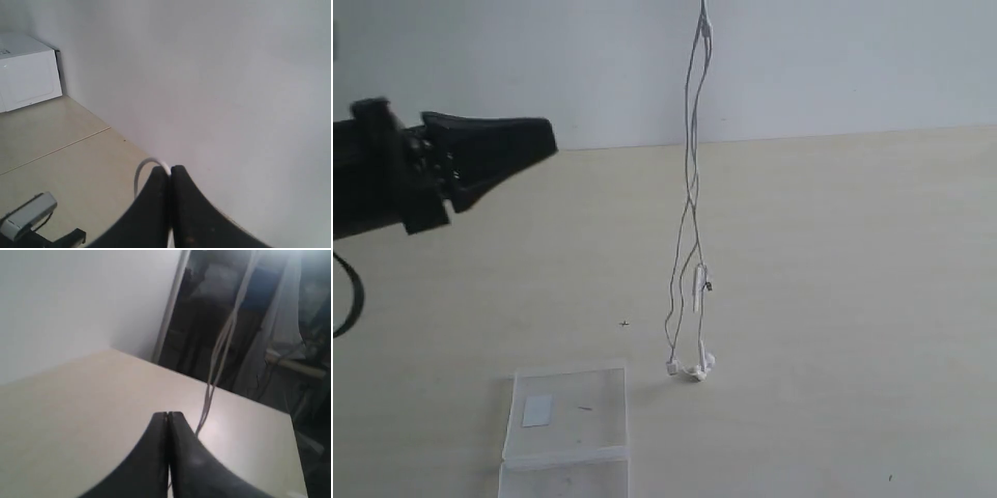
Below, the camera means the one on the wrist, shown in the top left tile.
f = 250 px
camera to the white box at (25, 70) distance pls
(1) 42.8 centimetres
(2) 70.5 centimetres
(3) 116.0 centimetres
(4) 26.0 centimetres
3
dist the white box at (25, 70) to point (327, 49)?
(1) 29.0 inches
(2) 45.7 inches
2
